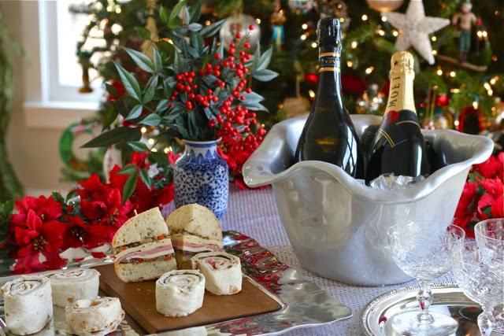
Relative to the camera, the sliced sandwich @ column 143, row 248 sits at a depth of 1.22 meters.
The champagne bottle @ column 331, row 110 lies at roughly 1.33 meters from the camera.
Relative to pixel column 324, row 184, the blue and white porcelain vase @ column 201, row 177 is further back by 0.27 meters.
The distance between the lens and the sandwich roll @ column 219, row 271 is 1.17 meters.
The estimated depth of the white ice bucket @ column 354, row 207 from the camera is 1.15 meters.
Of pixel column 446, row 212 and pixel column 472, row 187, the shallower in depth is pixel column 446, row 212.
